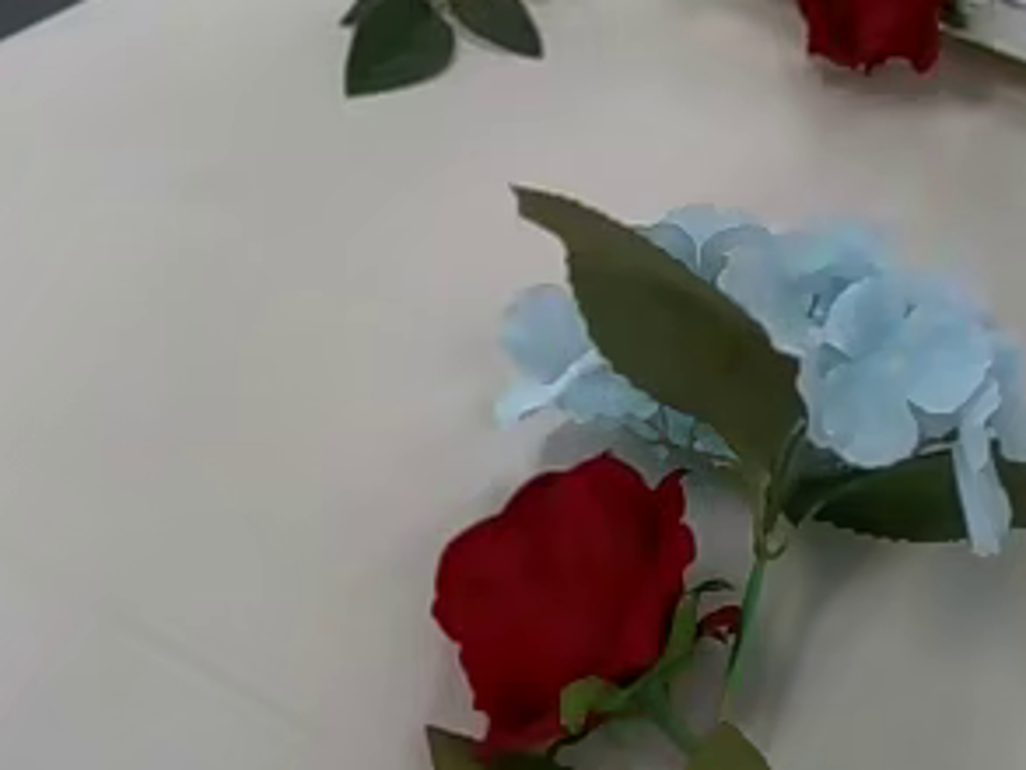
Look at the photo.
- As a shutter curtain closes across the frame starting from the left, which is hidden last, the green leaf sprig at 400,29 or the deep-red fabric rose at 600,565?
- the deep-red fabric rose
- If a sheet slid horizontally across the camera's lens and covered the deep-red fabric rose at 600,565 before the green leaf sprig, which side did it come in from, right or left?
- right
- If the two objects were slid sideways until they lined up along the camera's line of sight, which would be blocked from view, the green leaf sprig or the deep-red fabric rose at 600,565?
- the green leaf sprig
